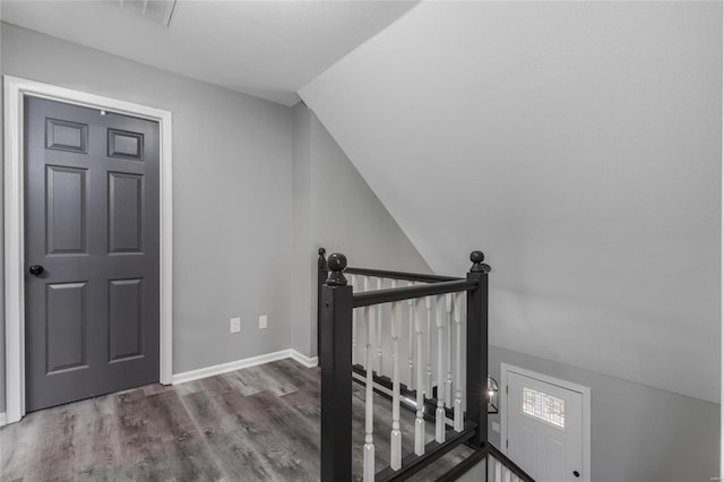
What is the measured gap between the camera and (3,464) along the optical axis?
1.75 meters

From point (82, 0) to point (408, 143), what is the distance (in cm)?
207

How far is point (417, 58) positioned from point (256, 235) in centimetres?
196

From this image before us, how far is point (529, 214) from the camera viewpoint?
2375mm

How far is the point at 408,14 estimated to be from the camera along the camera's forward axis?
1911mm

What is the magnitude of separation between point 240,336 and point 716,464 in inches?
143

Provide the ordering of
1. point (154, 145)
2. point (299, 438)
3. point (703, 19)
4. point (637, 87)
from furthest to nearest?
point (154, 145)
point (299, 438)
point (637, 87)
point (703, 19)

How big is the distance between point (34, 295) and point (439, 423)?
257 cm

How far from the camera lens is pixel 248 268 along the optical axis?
121 inches

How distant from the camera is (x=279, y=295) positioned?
327 centimetres

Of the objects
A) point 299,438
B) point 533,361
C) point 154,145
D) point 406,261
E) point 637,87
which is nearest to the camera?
point 637,87

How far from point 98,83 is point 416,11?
218cm

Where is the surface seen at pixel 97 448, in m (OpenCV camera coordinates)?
(-1.43, 1.12, 1.88)

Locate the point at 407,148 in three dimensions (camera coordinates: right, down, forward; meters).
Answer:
(0.34, -0.69, 2.60)

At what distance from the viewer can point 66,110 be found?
2.30 metres

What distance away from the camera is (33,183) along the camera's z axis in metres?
2.19

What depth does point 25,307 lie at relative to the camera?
218 centimetres

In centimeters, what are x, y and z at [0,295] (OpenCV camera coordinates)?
(-217, 33, 208)

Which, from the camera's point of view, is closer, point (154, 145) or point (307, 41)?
point (307, 41)

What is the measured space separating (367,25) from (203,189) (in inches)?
69.2

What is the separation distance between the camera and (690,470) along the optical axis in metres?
2.50

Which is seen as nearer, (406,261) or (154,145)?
(154,145)

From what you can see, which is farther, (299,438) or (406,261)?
(406,261)
